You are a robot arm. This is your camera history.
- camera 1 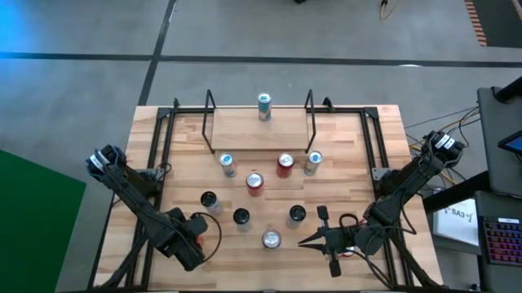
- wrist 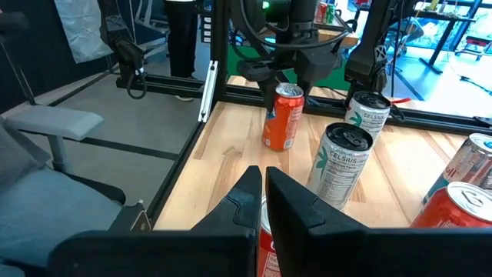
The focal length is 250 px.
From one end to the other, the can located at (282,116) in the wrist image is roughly 13.4 centimeters.
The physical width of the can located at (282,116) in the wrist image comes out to 5.1 centimeters.
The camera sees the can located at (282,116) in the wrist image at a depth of 45.0 centimeters.
